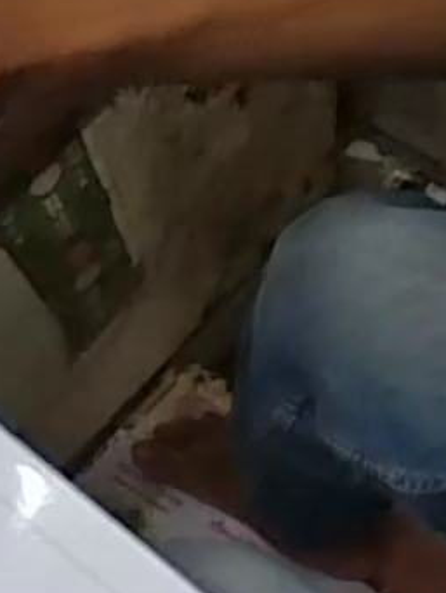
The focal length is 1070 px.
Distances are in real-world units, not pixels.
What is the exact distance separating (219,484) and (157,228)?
8.93 inches

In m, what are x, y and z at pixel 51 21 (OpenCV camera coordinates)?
(-0.052, -0.084, 0.354)

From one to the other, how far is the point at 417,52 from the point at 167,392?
0.639 metres

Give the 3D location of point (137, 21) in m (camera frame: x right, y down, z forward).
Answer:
(-0.026, -0.084, 0.354)

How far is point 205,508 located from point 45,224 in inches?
11.24

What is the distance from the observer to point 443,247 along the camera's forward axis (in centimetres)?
44.4

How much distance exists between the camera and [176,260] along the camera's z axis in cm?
92.8

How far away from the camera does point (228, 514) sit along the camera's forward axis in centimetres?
90.6

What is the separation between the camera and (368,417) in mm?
442

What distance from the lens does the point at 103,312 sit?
87.0cm

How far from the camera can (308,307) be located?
0.450m

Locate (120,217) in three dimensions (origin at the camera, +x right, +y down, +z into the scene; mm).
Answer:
(-76, -58, 837)

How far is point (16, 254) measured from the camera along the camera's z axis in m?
0.765

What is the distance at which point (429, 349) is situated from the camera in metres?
0.426

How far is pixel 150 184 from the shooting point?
0.846 m

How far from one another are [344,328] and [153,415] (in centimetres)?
53.9
